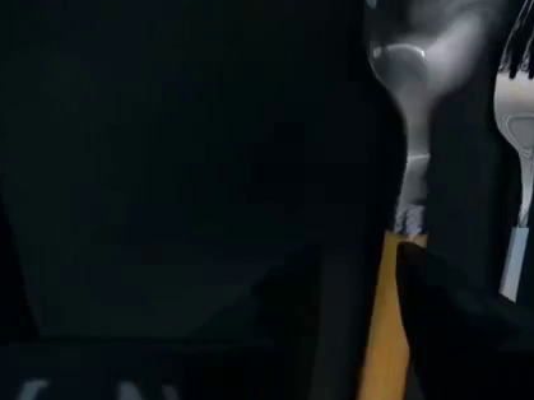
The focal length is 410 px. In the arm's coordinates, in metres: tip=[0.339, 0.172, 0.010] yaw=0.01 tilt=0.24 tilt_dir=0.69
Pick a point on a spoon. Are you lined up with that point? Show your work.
Spoon: at (418, 47)
Going straight down, the gripper lands at: (347, 239)
Gap right in the picture ≈ 0.016 m
Gap up in the picture ≈ 0.056 m
Picture right, in the arm's axes = (cos(yaw), sin(yaw)) = (cos(0.01), sin(0.01)) = (1.000, 0.010)
Picture up, in the arm's axes = (-sin(yaw), cos(yaw)) = (-0.010, 1.000)
Move = gap right × picture right + gap up × picture up = 0.016 × (1.000, 0.010) + 0.056 × (-0.010, 1.000) = (0.015, 0.056) m
Target = tip + move = (0.339, 0.172) + (0.015, 0.056) = (0.354, 0.228) m
Distance to move = √(0.015² + 0.056²) = 0.058 m
Lined up (within 0.02 m)? 0.058 ≥ 0.02, so no
